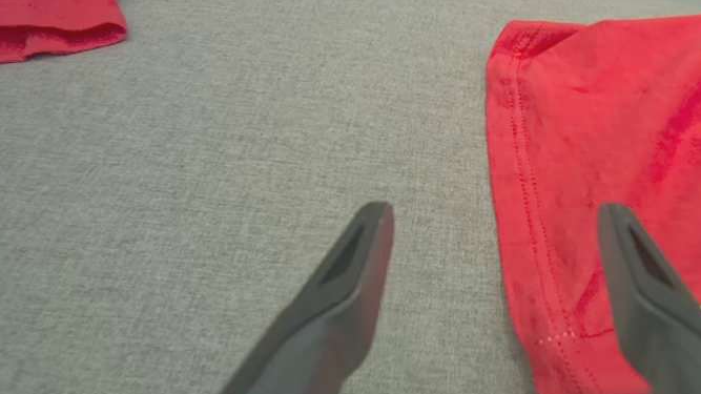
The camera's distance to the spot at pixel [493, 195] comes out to 0.201 m.
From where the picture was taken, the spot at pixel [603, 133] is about 0.201 m away.
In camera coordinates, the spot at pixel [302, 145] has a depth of 0.226 m.
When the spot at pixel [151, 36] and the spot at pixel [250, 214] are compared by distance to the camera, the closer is the spot at pixel [250, 214].
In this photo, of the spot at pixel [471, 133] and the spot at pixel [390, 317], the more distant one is the spot at pixel [471, 133].
